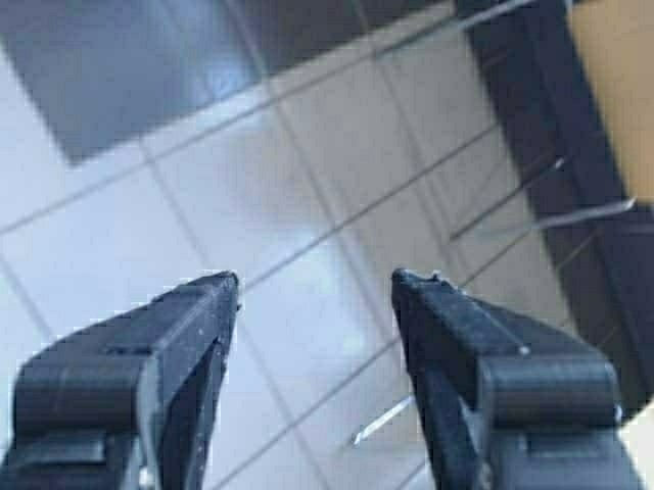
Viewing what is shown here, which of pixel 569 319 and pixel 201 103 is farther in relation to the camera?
pixel 569 319

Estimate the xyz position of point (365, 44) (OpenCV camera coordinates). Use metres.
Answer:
(0.077, -0.455, 1.404)

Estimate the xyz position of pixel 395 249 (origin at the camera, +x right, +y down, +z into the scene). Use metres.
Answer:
(0.142, -0.030, 1.423)

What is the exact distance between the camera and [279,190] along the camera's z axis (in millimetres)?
1276

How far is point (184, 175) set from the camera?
1.178m

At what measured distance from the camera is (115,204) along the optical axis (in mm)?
1115

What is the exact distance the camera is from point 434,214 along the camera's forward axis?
1.487 m

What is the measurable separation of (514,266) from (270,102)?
28.09 inches

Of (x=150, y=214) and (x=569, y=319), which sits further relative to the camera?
(x=569, y=319)

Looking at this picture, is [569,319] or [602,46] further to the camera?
[569,319]

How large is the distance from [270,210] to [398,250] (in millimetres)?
310

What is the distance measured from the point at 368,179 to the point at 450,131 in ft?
0.851

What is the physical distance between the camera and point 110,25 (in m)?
1.127

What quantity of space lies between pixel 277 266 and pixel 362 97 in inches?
15.95

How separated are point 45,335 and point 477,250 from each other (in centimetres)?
93.7

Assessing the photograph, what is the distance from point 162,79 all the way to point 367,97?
1.420 feet

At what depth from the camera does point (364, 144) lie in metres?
1.389

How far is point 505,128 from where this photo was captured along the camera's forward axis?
1.609 m

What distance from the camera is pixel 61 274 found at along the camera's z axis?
3.498ft

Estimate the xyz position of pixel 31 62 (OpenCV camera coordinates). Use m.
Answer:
(-0.464, -0.316, 1.064)

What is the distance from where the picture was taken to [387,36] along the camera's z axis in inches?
56.52
